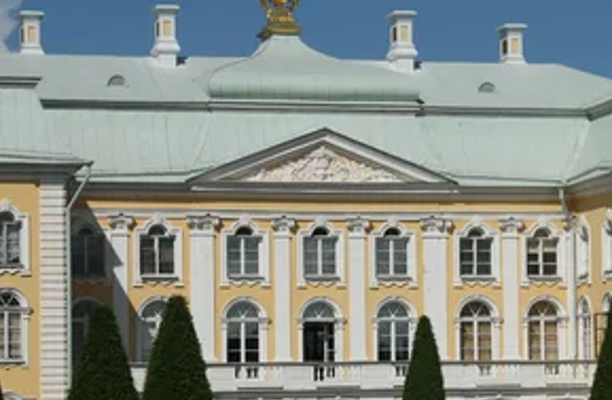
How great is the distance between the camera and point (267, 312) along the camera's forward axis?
6063 cm

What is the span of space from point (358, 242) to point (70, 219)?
829 cm

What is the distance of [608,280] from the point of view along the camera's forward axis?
194 feet

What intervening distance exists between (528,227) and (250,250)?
8.18 meters

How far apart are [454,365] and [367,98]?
8.71 metres

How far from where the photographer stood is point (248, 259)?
60.9 meters

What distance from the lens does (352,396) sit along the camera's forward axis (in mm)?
58294

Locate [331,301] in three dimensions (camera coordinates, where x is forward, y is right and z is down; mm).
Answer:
(61145, 718, 2876)

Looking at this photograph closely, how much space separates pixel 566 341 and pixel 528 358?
1.22 m

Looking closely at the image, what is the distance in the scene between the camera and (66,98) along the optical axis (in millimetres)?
60979

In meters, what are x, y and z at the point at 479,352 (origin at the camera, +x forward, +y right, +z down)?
(62.02, 5.00, 4.39)

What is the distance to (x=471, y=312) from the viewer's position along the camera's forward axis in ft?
204

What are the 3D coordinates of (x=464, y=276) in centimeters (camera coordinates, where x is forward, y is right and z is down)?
(6205, 457, 219)

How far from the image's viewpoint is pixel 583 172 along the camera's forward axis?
61.3 metres

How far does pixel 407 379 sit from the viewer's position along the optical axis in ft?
184

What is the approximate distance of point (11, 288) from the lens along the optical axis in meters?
55.5

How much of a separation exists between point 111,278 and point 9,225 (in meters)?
4.50

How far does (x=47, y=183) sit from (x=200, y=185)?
221 inches
